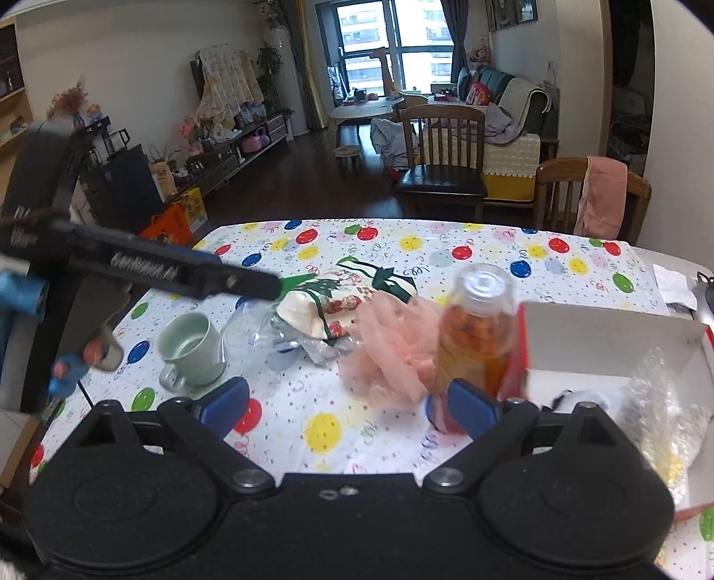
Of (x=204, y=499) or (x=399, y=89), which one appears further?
(x=399, y=89)

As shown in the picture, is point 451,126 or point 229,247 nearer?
point 229,247

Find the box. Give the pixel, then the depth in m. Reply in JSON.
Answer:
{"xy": [612, 339], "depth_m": 0.297}

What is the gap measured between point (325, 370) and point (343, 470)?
14.0 cm

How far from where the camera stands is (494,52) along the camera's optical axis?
2790 mm

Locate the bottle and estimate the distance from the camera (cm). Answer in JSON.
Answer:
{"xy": [478, 339], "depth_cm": 23.6}

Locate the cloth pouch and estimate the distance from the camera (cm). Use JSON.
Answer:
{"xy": [330, 304], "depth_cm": 40.3}

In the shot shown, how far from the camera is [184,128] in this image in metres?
2.649

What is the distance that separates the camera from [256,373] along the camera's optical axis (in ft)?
1.430

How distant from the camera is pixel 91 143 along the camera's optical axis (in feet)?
5.406

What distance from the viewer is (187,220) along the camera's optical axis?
2402mm

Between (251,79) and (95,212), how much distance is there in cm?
269.7

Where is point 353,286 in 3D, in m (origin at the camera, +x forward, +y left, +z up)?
(0.433, -0.003, 0.025)

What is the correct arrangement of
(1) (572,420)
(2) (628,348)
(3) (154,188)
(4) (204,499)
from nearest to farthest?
(4) (204,499) < (1) (572,420) < (2) (628,348) < (3) (154,188)

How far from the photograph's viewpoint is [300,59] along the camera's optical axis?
3700mm

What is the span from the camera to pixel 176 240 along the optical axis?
2272 millimetres

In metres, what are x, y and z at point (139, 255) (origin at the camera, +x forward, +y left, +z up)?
(0.146, 0.109, 0.026)

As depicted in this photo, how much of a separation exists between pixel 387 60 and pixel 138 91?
3.287 metres

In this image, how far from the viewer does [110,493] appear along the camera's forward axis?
4.2 centimetres

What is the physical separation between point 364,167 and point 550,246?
2751 mm
